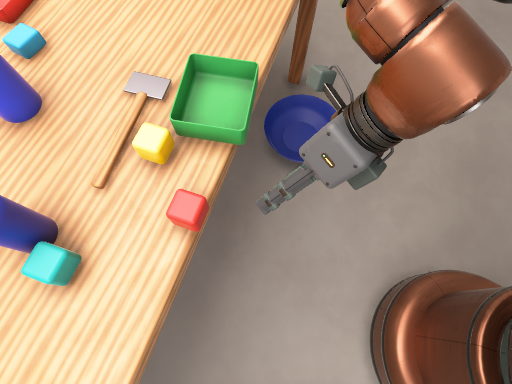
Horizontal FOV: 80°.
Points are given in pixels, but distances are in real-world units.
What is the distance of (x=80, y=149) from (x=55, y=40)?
0.277 metres

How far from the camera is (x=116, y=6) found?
0.670 metres

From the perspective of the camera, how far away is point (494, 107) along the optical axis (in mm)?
1461

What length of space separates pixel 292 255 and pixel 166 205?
781mm

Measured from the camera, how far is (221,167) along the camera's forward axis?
532 mm

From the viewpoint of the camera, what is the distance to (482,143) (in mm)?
1388

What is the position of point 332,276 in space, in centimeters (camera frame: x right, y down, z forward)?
(29.3, 32.3, 116.5)

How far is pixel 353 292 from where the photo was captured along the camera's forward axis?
1144 millimetres

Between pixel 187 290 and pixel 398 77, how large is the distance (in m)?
1.070

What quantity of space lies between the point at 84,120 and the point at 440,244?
128.5cm

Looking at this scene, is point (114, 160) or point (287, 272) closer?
point (114, 160)

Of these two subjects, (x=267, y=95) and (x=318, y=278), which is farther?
(x=267, y=95)

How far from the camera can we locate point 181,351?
1065 mm

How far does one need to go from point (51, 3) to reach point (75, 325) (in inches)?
26.70

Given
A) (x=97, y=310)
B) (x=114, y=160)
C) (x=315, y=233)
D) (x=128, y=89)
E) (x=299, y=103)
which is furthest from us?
(x=299, y=103)

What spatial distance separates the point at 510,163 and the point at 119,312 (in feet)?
5.374

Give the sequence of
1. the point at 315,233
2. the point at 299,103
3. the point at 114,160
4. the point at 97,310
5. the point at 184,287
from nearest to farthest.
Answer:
the point at 97,310, the point at 114,160, the point at 184,287, the point at 315,233, the point at 299,103

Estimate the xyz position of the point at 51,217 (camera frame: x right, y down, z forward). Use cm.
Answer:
(-33.2, 4.1, 49.4)

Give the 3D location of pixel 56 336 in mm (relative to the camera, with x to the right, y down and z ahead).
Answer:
(-282, 204, 430)

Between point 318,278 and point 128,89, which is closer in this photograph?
point 128,89

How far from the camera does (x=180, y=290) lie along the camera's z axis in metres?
1.139

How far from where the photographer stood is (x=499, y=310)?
2.254ft

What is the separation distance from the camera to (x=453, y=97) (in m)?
0.233
